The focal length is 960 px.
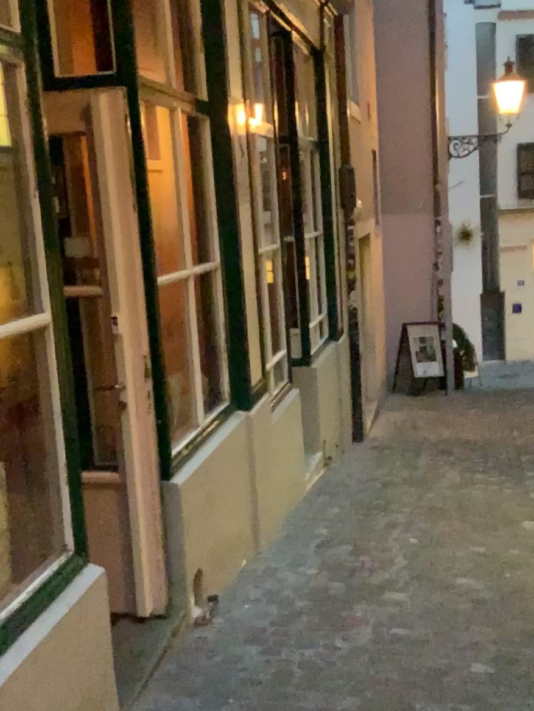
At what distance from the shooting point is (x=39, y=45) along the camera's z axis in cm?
289

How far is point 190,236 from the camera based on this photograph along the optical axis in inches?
176

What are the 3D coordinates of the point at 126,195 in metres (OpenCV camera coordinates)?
(-0.53, -0.60, 3.65)

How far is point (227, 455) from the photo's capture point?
4.45 meters

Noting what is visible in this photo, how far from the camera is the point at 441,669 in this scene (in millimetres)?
3474

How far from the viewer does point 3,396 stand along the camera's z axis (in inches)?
107

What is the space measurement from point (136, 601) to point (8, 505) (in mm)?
1287

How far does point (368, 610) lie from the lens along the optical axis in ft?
13.5

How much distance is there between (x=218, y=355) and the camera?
4733 millimetres

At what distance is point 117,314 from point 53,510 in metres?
0.92

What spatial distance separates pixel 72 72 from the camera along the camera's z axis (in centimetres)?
330

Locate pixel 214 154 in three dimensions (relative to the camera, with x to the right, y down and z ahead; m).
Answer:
(-0.26, -1.00, 4.80)

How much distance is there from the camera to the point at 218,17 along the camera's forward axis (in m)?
4.86

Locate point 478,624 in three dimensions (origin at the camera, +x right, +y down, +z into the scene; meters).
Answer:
(0.87, 1.11, 3.93)
